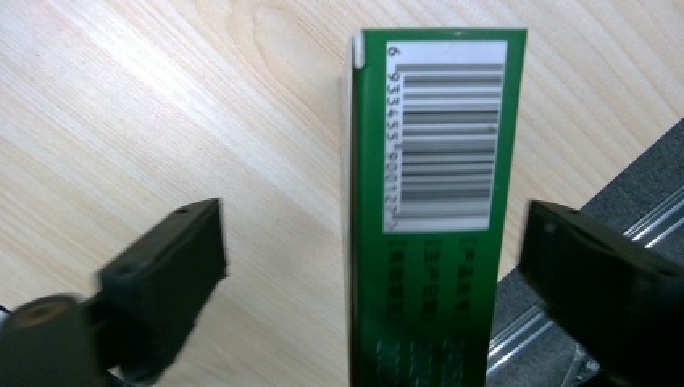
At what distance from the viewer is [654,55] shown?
184mm

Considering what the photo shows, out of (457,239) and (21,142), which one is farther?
(21,142)

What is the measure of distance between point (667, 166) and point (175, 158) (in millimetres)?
1129

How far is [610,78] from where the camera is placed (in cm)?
18.8

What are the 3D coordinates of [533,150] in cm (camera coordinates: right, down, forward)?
(10.9, -2.4, 19.9)

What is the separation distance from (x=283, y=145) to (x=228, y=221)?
5.9cm

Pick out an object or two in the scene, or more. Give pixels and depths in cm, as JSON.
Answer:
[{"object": "metal rail", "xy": [523, 334], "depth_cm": 102.8}, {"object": "tall green carton", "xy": [434, 202], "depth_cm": 6.1}]

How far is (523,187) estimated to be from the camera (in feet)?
0.67

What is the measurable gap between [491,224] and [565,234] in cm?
3.0

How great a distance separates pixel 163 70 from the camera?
0.19m

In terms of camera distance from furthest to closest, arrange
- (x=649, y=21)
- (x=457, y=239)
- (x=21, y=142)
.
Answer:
(x=21, y=142), (x=649, y=21), (x=457, y=239)

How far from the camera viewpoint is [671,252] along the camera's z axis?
0.93 m

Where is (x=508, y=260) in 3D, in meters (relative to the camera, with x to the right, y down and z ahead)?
(0.105, 0.042, 0.219)

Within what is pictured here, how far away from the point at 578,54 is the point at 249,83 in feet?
0.58

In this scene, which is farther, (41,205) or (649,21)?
(41,205)

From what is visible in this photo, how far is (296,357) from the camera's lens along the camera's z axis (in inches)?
9.51

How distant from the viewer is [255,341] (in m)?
0.24

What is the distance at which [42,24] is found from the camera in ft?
0.61
